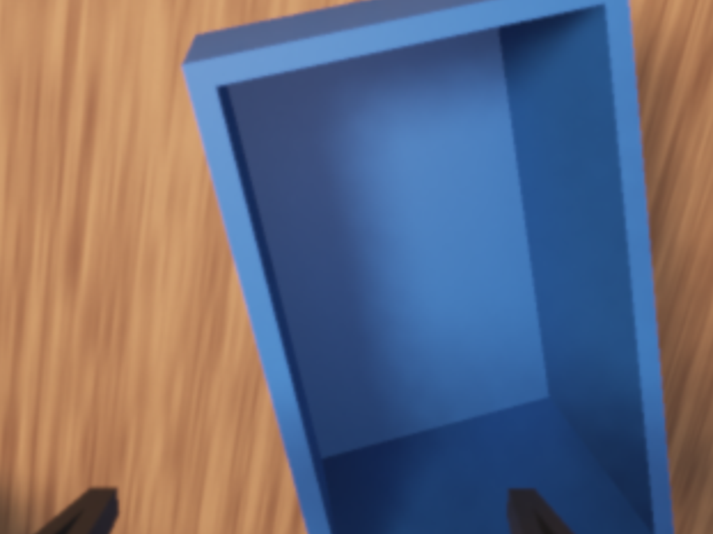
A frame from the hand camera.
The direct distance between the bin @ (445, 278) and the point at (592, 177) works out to 3.3 inches.
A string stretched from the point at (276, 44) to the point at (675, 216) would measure 7.1 inches.
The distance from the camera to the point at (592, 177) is 8.2 inches.
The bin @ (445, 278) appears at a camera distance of 11.1 inches.
